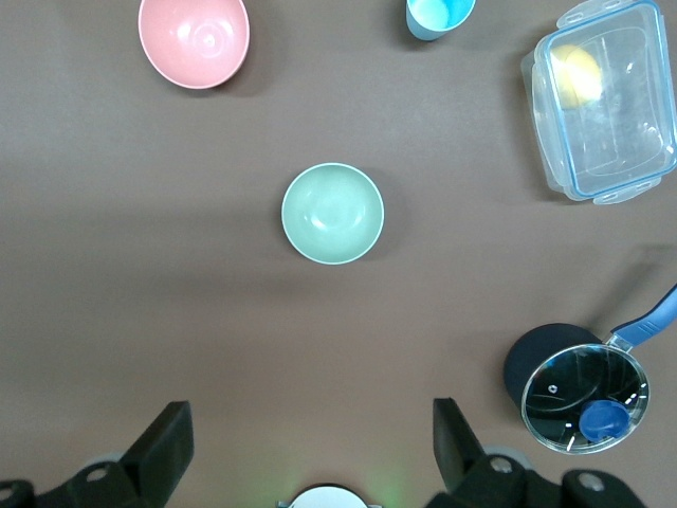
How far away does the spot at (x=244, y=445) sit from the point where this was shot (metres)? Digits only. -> 0.677
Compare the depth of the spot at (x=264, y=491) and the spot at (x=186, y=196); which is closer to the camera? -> spot at (x=186, y=196)
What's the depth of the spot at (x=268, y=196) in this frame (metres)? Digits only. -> 0.587
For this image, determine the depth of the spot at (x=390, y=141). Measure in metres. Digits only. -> 0.567
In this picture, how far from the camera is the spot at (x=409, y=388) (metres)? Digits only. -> 0.650
